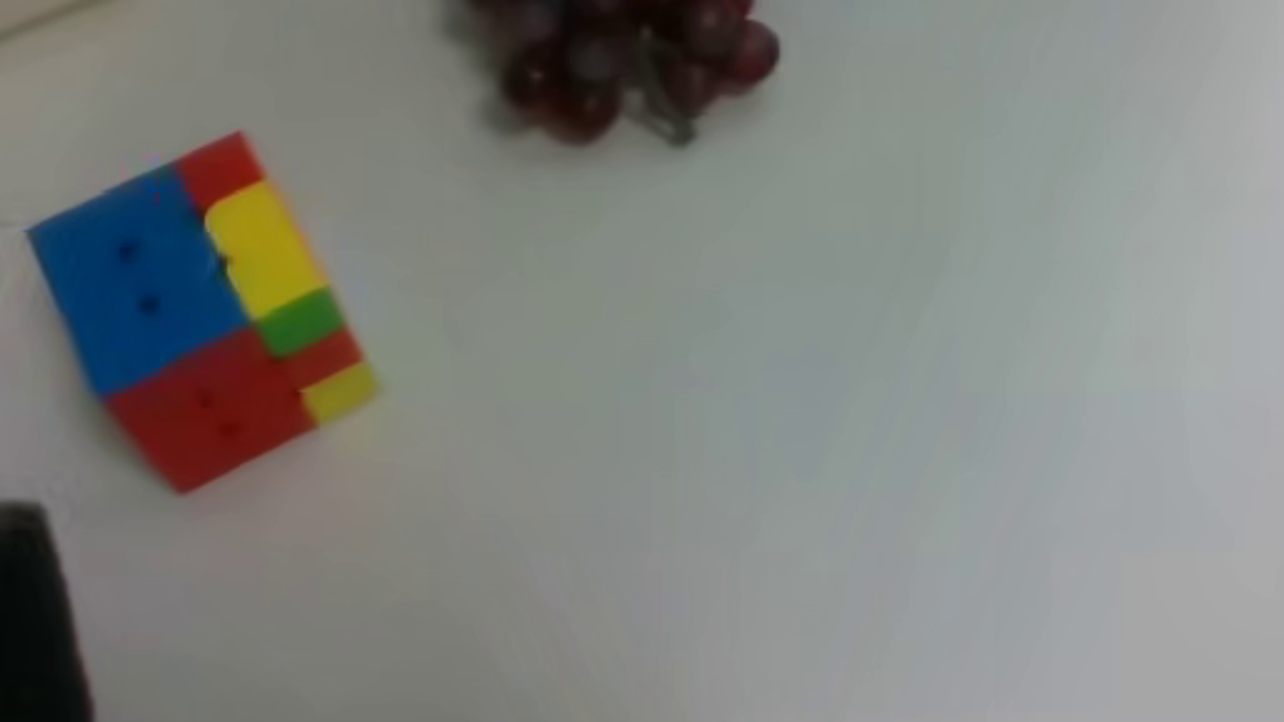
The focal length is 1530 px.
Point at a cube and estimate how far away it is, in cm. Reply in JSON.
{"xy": [218, 353], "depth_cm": 35.5}
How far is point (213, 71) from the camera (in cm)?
46.6
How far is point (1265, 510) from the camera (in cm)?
38.3
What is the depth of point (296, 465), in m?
0.396
